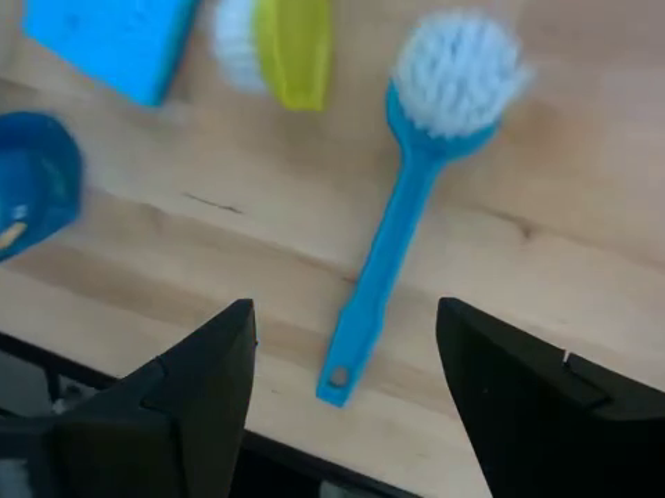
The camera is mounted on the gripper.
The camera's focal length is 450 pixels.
The blue brush seen at <406, 208> is how far from the camera? Give it in m.
~0.182 m
The spot at <564, 210> is how far from the camera? Give it in m.
~0.173 m
The spot at <4, 249> is how far from the camera? Give it in m.
~0.193 m
The spot at <434, 179> is how far from the camera? Give it in m.
~0.178 m
The spot at <49, 329> is how far from the camera? Give it in m.
~0.295 m
